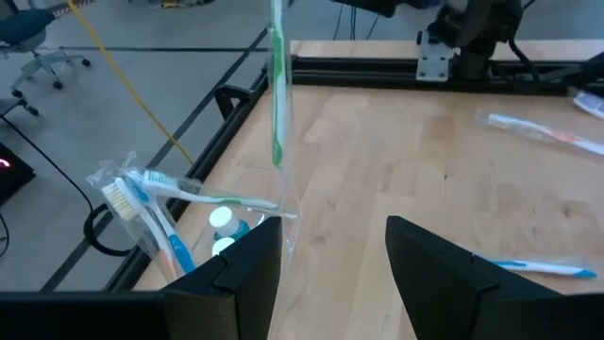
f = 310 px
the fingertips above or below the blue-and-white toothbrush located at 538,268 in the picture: above
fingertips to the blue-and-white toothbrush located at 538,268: 11.7 inches
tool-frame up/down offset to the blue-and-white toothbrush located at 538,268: down by 5.2 inches
